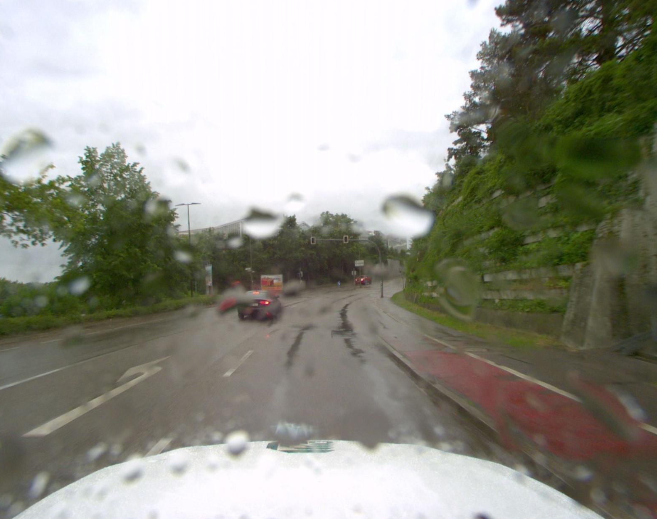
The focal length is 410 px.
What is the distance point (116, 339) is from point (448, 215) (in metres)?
18.0

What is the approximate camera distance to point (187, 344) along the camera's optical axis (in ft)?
35.1

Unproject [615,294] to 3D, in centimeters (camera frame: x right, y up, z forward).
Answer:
(586, -74, 894)

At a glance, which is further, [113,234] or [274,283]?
[274,283]

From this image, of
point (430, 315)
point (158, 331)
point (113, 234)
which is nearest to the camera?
point (158, 331)

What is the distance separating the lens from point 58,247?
2023 centimetres

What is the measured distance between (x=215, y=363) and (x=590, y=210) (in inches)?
365

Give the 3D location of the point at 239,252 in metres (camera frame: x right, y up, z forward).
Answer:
(-14.73, 0.97, 65.67)

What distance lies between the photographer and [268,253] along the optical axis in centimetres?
6703

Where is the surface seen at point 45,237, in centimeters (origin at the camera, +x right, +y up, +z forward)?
(-981, 76, 1335)

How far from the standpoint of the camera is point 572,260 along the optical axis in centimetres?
1013

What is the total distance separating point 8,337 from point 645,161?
17.4 metres

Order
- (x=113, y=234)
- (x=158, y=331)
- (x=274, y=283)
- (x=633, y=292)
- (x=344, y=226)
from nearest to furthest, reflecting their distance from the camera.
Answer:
(x=633, y=292) < (x=158, y=331) < (x=113, y=234) < (x=274, y=283) < (x=344, y=226)

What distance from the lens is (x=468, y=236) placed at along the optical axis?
1827 cm

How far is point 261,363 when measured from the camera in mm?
8032

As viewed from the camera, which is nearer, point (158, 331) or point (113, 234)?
point (158, 331)

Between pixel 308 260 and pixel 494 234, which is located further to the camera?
pixel 308 260

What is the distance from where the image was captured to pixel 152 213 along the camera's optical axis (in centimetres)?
2227

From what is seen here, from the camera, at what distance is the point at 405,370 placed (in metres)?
7.45

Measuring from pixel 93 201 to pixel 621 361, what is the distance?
24099 mm

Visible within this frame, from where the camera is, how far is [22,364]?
313 inches

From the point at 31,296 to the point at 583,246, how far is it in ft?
58.2

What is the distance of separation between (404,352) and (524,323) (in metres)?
4.48
